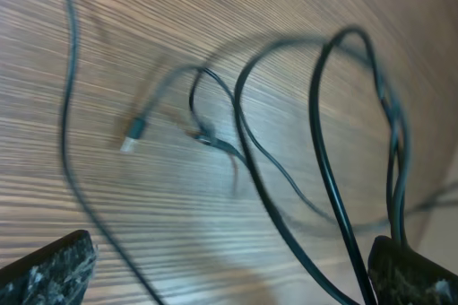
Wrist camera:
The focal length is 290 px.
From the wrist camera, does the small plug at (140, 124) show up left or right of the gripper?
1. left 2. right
1
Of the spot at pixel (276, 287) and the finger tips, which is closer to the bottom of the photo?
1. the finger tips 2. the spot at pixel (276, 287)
2
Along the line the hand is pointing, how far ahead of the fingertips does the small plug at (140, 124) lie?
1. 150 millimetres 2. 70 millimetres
1
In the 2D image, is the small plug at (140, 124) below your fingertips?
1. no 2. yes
1
